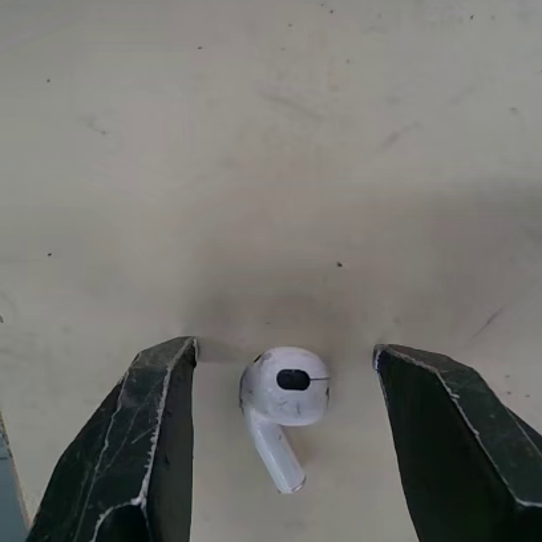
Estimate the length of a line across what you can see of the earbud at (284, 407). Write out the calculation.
Actual size ~ 3.1 cm
Edges: (284, 347), (284, 492)
Size in pixels = 492 - 347 = 145 px
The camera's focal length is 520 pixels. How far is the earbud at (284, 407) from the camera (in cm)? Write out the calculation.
Distance = focal length * actual size / size in pixels = 520 * 3.1 / 145 = 11.1 cm
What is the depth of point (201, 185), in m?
0.102
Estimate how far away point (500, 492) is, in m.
0.062
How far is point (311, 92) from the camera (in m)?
0.100
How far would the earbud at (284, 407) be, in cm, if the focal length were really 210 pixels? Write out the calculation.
Distance = focal length * actual size / size in pixels = 210 * 3.1 / 145 = 4.5 cm
